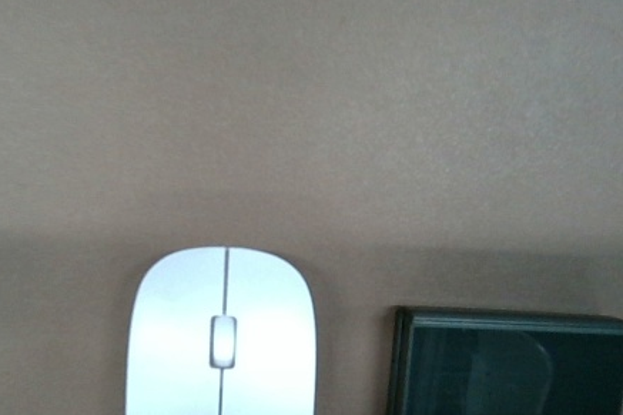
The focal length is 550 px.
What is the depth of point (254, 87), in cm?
17.0
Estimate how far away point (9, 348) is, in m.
0.183
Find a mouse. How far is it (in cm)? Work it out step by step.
Pixel: (224, 328)
Edges: (126, 410), (314, 410)
Size in the image = 314 - 126 = 188 px
Physical size ~ 5.6 cm
Depth = focal length * physical size / size in the image = 550 * 5.6 / 188 = 16.4 cm
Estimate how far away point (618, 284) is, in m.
0.181
